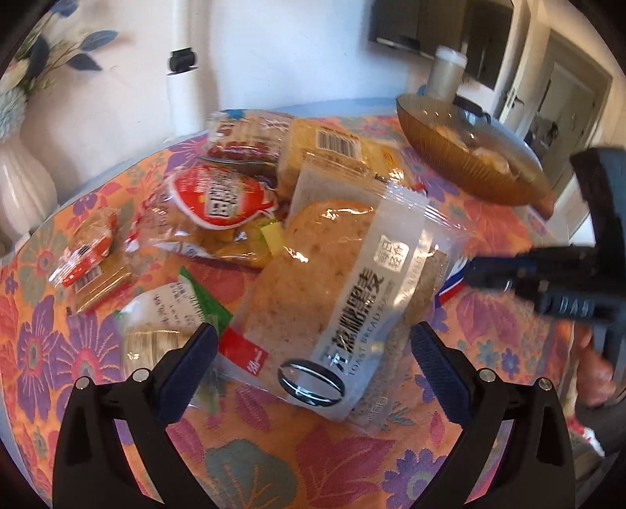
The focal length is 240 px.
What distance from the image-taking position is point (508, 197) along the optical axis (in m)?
0.213

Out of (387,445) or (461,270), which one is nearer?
(387,445)

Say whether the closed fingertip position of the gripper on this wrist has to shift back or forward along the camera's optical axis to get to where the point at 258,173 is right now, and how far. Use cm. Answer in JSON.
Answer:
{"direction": "forward", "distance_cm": 4.4}

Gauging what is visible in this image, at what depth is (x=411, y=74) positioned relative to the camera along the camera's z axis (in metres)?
0.499

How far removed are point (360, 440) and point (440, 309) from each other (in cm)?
11.2

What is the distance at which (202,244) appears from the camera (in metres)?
0.141

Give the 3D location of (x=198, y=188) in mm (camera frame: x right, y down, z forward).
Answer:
(-71, -43, 134)

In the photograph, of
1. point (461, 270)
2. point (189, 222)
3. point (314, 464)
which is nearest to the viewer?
point (314, 464)

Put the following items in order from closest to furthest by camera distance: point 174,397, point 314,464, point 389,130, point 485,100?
point 174,397, point 314,464, point 389,130, point 485,100

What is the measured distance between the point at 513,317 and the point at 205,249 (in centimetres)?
26.3

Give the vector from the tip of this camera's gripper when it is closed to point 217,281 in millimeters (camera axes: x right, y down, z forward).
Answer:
(-67, -18, 30)

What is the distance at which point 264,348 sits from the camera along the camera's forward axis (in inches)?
4.00

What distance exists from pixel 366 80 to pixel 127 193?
543 mm

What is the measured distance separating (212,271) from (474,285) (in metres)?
0.195

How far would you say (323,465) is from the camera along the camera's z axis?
9.7 cm

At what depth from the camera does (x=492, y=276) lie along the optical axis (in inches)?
5.34

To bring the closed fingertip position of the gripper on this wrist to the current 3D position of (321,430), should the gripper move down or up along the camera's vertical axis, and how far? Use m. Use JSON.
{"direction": "down", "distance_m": 0.062}

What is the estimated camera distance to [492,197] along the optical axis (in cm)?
22.9

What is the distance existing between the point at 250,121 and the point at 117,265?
0.164 metres

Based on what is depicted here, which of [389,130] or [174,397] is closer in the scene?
[174,397]

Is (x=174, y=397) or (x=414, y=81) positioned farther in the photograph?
(x=414, y=81)

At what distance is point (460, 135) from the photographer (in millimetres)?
317

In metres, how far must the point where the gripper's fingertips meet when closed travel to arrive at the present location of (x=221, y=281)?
0.074

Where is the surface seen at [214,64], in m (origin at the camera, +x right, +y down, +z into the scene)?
(-0.150, -0.293, 0.256)

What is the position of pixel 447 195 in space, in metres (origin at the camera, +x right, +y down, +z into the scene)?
(0.164, -0.077, 0.256)

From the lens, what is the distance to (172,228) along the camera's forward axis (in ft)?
0.425

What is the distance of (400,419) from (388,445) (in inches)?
0.70
